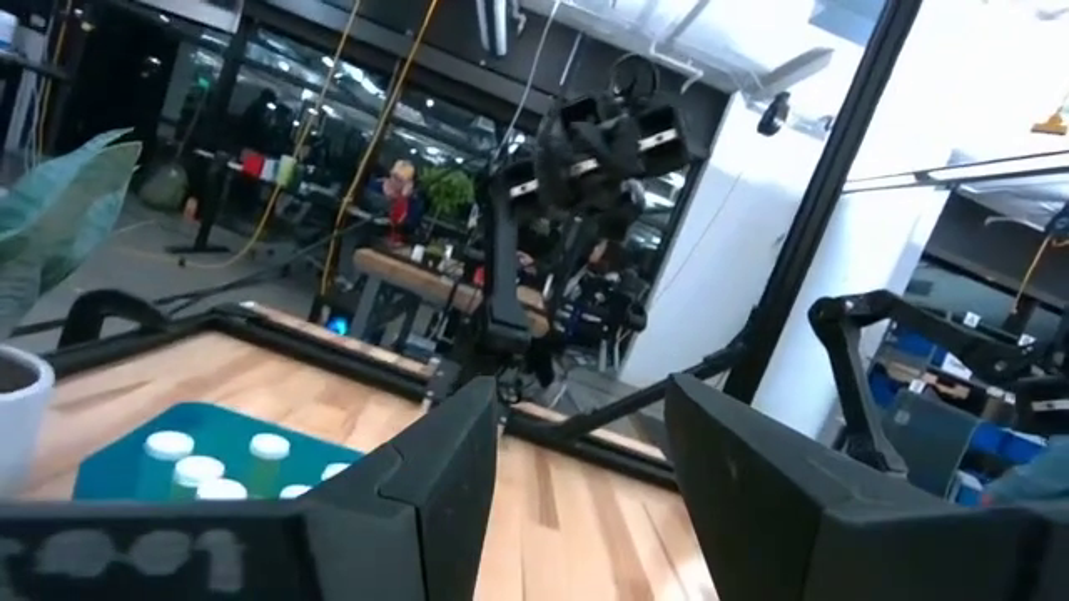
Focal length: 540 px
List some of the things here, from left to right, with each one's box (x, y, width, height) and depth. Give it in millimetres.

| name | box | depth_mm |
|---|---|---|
| white plant pot | [0, 346, 55, 153] | 354 |
| green leafy plant | [0, 130, 142, 207] | 297 |
| wooden workbench | [25, 334, 692, 267] | 577 |
| teal tray | [73, 402, 289, 101] | 338 |
| vial with white cap | [135, 431, 59, 70] | 346 |
| vial with white cap | [172, 456, 53, 45] | 335 |
| vial with white cap | [195, 477, 52, 24] | 326 |
| vial with white cap | [246, 432, 45, 67] | 391 |
| wooden workbench | [352, 249, 198, 88] | 2230 |
| green leafy plant | [423, 167, 51, 48] | 2854 |

